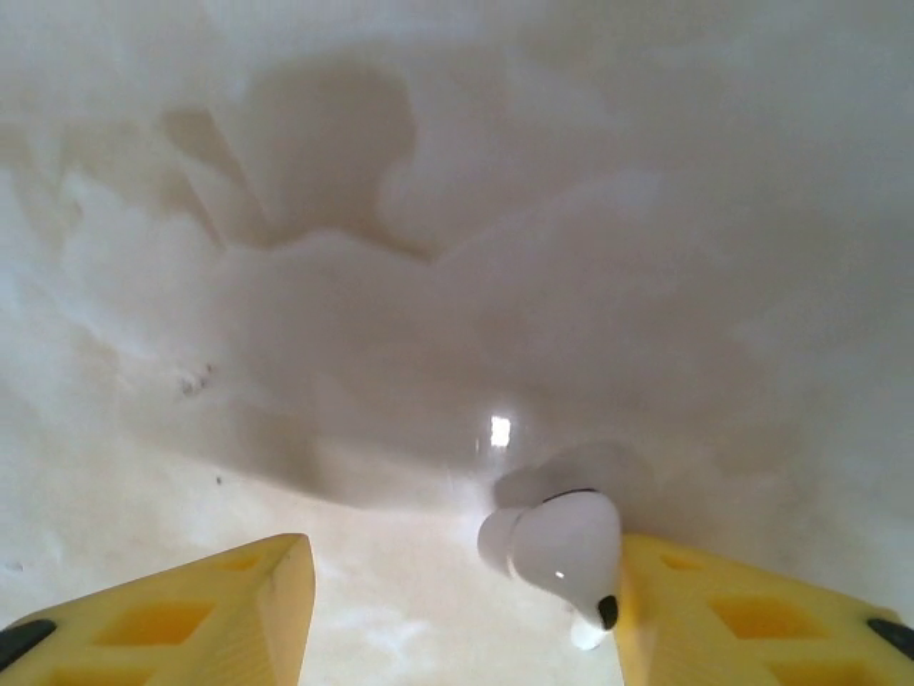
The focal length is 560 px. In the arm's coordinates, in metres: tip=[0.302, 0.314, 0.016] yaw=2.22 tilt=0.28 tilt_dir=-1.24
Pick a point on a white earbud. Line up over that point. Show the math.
White earbud: at (560, 543)
Spot straight below the gripper: (470, 535)
Gap right in the picture ≈ 0.016 m
Gap up in the picture ≈ 0.009 m
Picture right, in the arm's axes = (cos(yaw), sin(yaw)) = (cos(2.22), sin(2.22)) = (-0.605, 0.797)
Picture up, in the arm's axes = (-sin(yaw), cos(yaw)) = (-0.797, -0.605)
Move = gap right * picture right + gap up * picture up = 0.016 * (-0.605, 0.797) + 0.009 * (-0.797, -0.605) = (-0.017, 0.007) m
Target = tip + move = (0.302, 0.314) + (-0.017, 0.007) = (0.285, 0.321) m
Length of the move = sqrt((-0.017)^2 + 0.007^2) = 0.018 m
Lined up before moving (within 0.02 m)? 0.018 < 0.02, so yes
